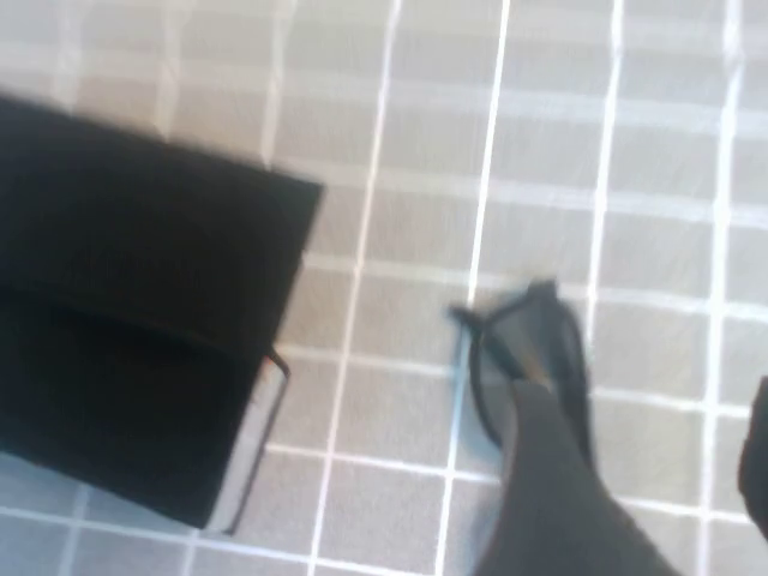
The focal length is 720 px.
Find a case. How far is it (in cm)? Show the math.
Position in the image: (133, 301)
Opposite edges: (75, 478), (170, 143)
Size in the image = √((170 - 75)² + (478 - 143)²) = 348 px
True size ≈ 13.9 cm
Depth = focal length × true size / size in the image = 720 × 13.9 / 348 = 28.8 cm
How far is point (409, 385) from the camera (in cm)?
30.7
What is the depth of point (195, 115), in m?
0.346
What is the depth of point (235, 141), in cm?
34.1
